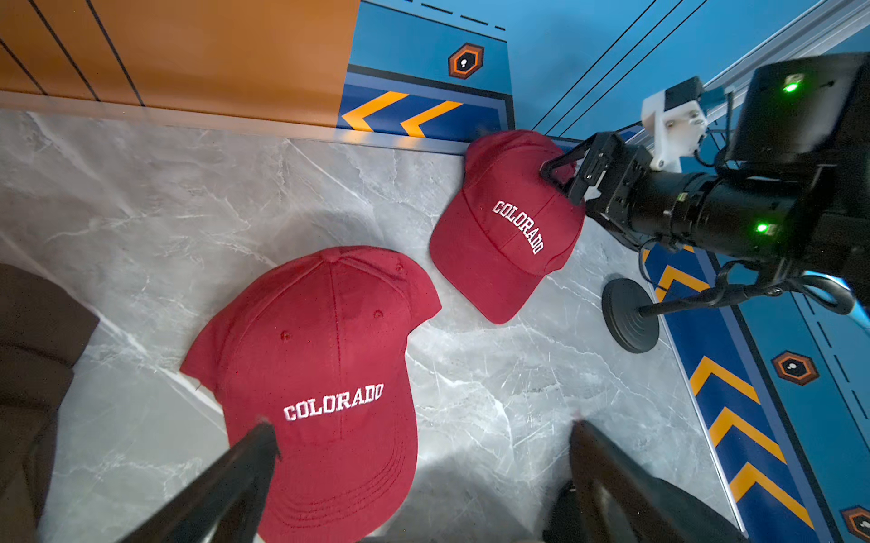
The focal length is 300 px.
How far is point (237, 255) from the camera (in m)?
0.30
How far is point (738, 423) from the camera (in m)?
0.53
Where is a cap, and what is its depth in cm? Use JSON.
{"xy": [297, 357], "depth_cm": 21.6}
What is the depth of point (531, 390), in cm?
39.1
